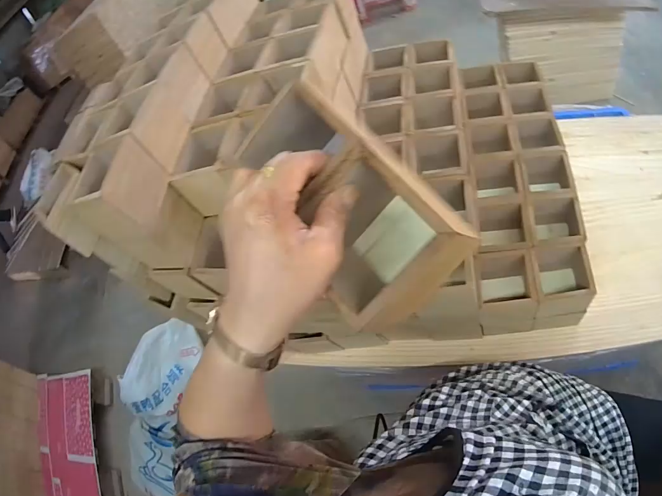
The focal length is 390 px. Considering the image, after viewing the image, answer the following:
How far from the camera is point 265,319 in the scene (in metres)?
0.24

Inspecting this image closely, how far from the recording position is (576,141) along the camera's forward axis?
74.5 cm

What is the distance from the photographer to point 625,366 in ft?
2.80

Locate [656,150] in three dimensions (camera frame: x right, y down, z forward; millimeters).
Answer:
(737, -221, 648)

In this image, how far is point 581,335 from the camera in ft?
1.95

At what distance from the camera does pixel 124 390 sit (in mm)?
1148

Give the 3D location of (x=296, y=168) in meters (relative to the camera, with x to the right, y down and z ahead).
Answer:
(-0.022, -0.047, 0.233)

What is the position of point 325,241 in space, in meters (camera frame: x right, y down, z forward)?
(-0.003, -0.004, 0.233)

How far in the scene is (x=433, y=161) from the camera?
0.62m

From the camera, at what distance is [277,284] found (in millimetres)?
228

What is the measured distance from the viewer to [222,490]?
205 mm

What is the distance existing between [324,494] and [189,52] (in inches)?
22.18

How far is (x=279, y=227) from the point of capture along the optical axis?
219 mm

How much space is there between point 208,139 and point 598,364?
1.08 meters
